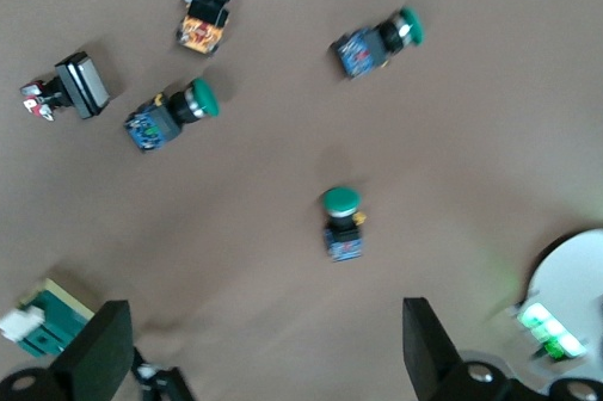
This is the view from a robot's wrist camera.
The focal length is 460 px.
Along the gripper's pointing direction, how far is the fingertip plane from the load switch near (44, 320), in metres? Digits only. 0.260
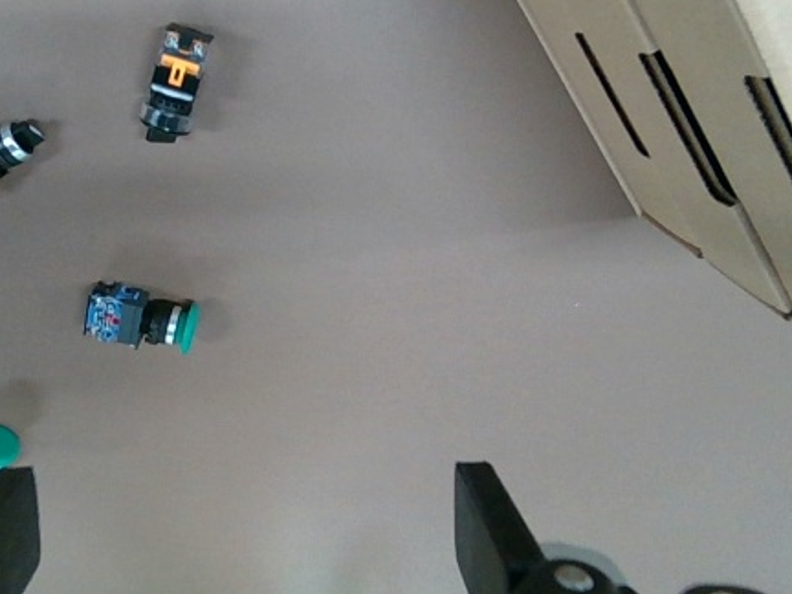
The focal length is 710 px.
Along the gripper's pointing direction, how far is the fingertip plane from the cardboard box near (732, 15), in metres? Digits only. 0.085
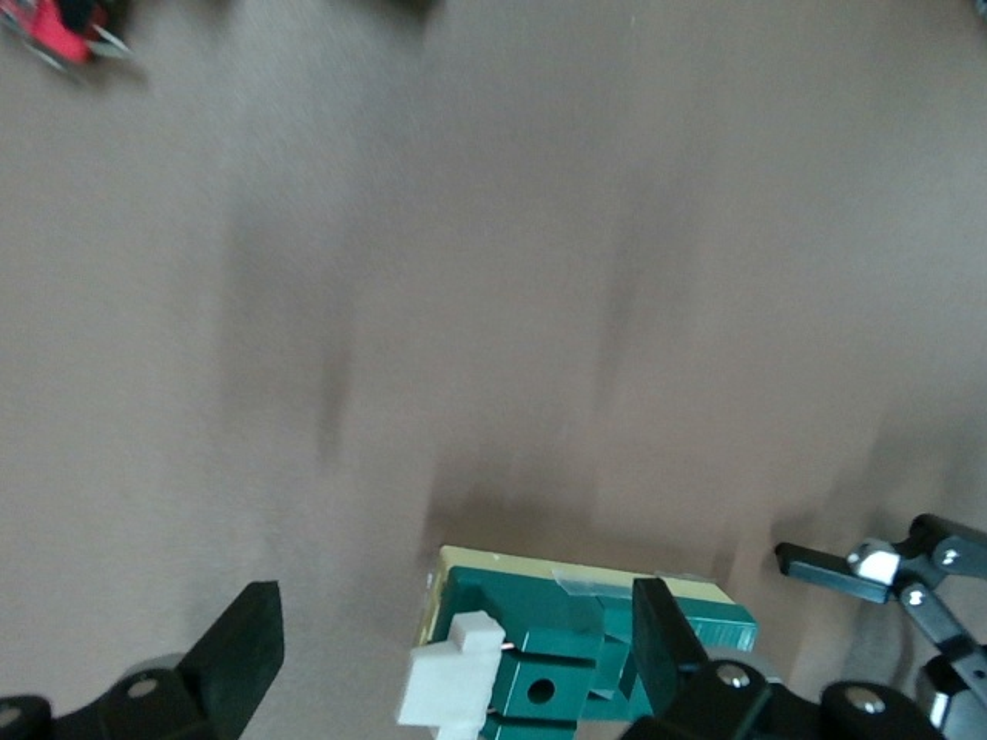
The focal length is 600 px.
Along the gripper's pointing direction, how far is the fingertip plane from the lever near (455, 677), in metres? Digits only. 0.009
